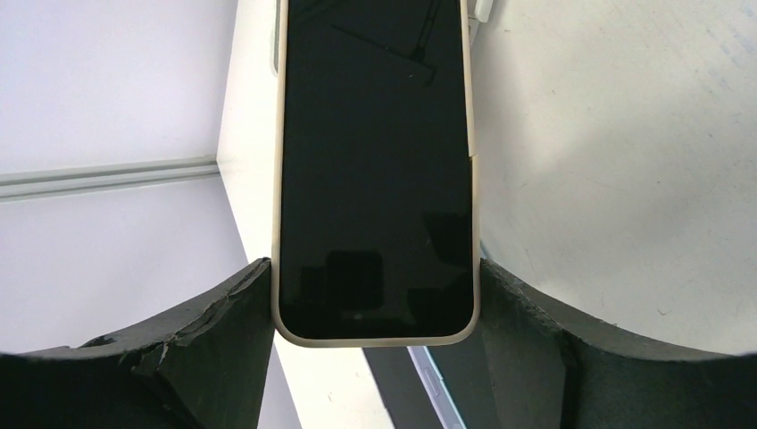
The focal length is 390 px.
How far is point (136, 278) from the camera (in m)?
0.596
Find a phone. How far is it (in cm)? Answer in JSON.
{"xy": [374, 256], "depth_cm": 12.7}
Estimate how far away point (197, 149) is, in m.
0.659
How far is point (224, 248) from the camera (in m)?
0.662
